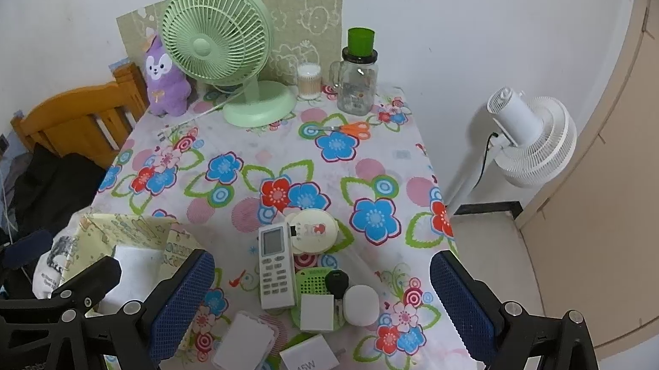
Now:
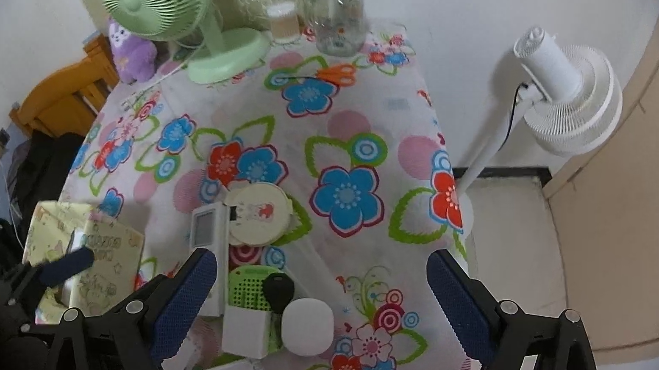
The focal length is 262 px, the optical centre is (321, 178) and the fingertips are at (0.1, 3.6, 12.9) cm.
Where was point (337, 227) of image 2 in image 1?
[371, 239]
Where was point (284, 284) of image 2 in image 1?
[341, 277]
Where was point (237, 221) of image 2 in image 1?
[297, 236]
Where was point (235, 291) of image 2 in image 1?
[302, 286]
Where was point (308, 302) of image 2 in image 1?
[360, 287]
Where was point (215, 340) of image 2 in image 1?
[284, 328]
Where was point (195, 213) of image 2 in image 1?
[261, 230]
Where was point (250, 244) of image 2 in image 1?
[309, 252]
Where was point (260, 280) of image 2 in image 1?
[321, 277]
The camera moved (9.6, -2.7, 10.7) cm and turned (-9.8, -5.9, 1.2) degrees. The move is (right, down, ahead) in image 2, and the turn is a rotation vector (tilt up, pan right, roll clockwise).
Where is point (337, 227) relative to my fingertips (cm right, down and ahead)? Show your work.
Match in image 1: (371, 239)
Lens distortion: small
Without the rotation = (371, 239) rotated by (9.8, 5.9, -1.2) degrees = (399, 193)
Shift in x = 399 - 337 = 62 px
Pixels from centre = 399 - 321 = 78 px
Depth = (focal length × move right - pixels from centre × move ahead) / shift = (262 × 9.6 - 78 × 10.7) / 62 = (2515.2 - 834.6) / 62 = 1680.6 / 62 = 27.1 cm
Right of the camera = (x - centre x) × depth / focal length = (337 - 321) × 27.1 / 262 = 1.7 cm
Down from the camera = (y - centre y) × depth / focal length = (227 - 178) × 27.1 / 262 = 5.1 cm
Offset = (right, down, depth) - fingertips = (1.7, 5.1, 27.1) - (0.1, 3.6, 12.9) = (1.6, 1.5, 14.2) cm
Between the fingers? no
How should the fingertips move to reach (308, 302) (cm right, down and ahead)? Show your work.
Match in image 1: (360, 287)
Lens distortion: too large to triangulate
Depth by eye ≈ 21.2 cm
Right of the camera ≈ -1.1 cm
Down from the camera ≈ 11.0 cm
Offset = (right, down, depth) - fingertips = (-1.1, 11.0, 21.2) - (0.1, 3.6, 12.9) = (-1.2, 7.4, 8.3) cm
Between the fingers? no
